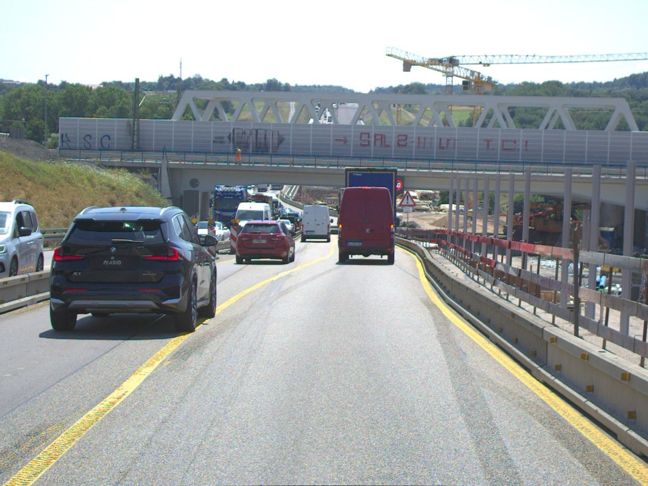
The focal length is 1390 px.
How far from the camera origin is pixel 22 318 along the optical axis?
781 inches

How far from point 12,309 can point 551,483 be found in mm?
13919

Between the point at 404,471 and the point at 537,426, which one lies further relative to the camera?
the point at 537,426

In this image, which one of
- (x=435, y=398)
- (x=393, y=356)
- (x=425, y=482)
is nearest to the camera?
(x=425, y=482)

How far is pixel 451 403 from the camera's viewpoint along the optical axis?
11.3m

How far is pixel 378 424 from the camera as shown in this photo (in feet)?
33.4

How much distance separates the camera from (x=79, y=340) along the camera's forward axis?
16532 millimetres

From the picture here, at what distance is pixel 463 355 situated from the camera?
1534 cm

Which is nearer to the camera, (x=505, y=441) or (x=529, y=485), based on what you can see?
(x=529, y=485)

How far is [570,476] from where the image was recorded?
8.22m

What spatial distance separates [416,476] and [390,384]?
4.41 m

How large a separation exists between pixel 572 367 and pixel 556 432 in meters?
2.39

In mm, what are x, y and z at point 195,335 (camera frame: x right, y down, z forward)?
(-1596, 1136, 17261)

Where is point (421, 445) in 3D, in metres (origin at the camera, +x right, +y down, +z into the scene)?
(0.65, 1.35, 9.32)

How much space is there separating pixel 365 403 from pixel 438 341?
600cm

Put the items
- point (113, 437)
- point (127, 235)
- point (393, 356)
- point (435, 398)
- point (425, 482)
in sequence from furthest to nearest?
point (127, 235) → point (393, 356) → point (435, 398) → point (113, 437) → point (425, 482)

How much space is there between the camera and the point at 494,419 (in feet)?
34.8

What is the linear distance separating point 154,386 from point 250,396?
104cm

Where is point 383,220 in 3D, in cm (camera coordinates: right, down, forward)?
(201, -76, 4699)

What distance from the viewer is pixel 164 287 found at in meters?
16.6

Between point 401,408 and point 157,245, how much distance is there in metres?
6.21

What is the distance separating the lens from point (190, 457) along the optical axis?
873cm

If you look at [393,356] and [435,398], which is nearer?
[435,398]
